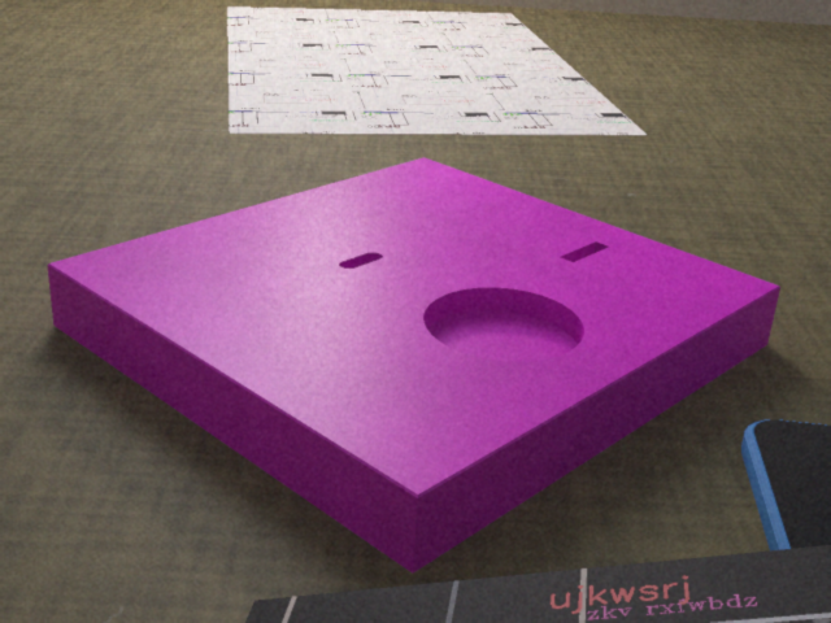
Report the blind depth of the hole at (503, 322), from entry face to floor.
0.008 meters.

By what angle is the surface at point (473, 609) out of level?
18°.

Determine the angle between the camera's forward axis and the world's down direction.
63°.

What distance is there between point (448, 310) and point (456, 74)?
0.344 meters.

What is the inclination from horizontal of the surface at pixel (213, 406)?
90°.

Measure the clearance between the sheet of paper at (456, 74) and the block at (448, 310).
0.096 meters.

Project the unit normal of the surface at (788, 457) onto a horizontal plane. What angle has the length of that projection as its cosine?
90°.

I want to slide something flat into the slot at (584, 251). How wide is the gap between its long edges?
0.006 meters.

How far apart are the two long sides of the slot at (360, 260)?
0.006 meters.

